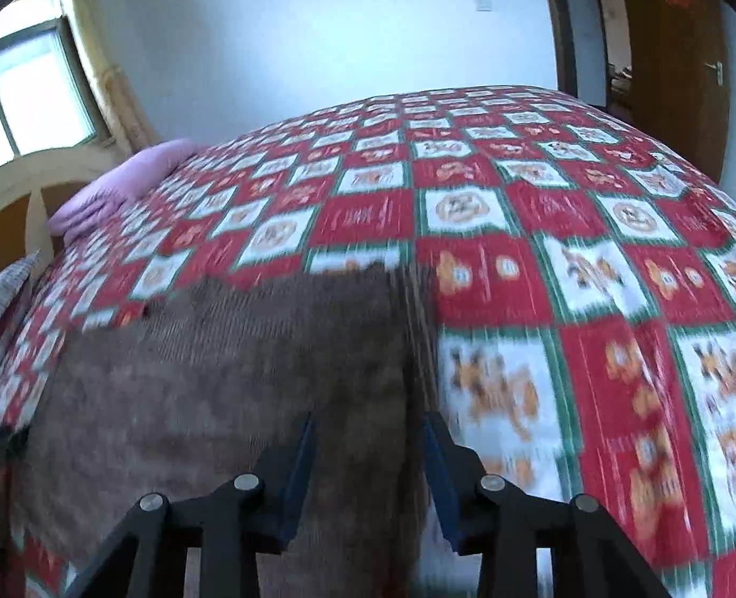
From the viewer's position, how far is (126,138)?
3.885 ft

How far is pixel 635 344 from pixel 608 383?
0.116ft

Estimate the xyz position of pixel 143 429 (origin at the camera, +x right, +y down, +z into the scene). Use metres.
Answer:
(-0.158, 0.086, 0.176)

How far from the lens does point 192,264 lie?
359 mm

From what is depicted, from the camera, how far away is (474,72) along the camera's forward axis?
1526 millimetres

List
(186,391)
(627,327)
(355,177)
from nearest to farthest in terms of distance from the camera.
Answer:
(627,327)
(186,391)
(355,177)

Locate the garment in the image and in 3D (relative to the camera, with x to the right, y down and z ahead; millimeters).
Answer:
[236,363], at (-85, 40, 195)

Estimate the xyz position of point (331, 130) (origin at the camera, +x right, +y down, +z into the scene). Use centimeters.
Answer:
(-8.1, -39.0, 67.9)

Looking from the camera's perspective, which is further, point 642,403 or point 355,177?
point 355,177

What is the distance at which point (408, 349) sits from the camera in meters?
0.174

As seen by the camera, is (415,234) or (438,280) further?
(415,234)

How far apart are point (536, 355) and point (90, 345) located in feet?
1.404

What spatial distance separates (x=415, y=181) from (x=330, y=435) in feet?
0.939

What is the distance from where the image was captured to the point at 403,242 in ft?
0.868

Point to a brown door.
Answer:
(682,60)

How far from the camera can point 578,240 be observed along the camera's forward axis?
0.225 m

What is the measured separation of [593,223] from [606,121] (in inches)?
18.76

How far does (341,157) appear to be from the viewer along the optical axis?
48.5 cm

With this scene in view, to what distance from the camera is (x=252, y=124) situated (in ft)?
5.772
